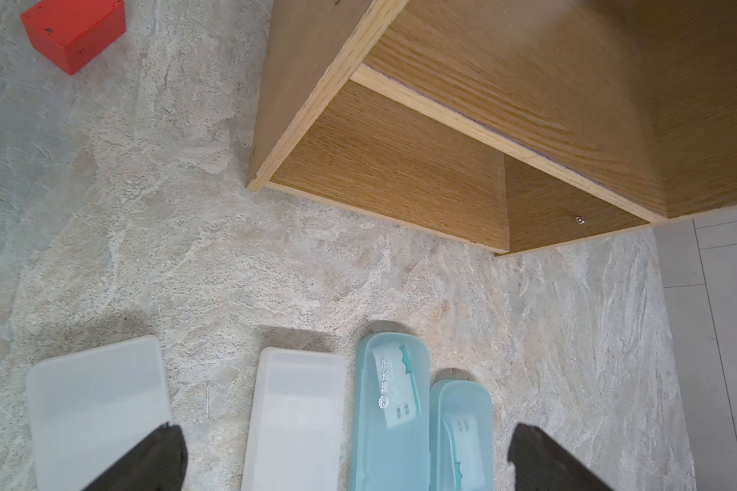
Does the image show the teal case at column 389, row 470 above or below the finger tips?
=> Below.
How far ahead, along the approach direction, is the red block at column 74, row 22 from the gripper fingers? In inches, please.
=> 8.1 inches.
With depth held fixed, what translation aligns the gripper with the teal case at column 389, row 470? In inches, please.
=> Right 1.3 inches, down 8.3 inches.
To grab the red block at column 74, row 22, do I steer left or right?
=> Left.
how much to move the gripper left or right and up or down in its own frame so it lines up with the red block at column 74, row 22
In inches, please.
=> Left 7.1 inches, up 4.0 inches.
